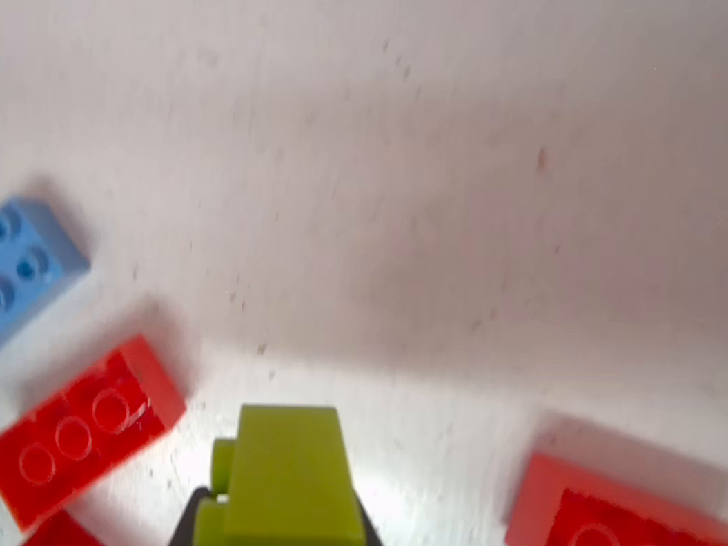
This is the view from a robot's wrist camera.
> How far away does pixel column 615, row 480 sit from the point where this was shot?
6.9 in
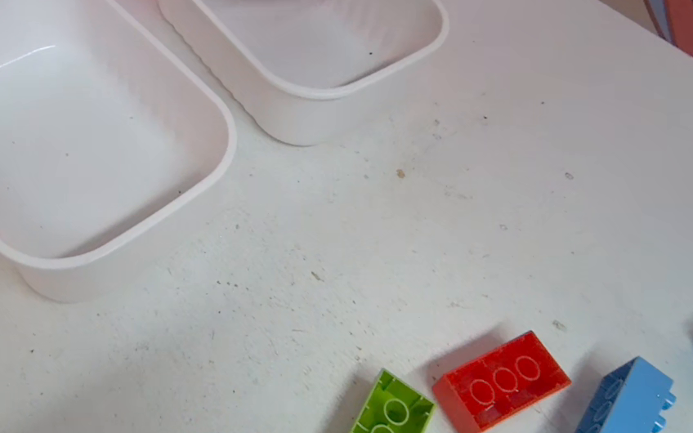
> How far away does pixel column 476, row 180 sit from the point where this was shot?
17.6 in
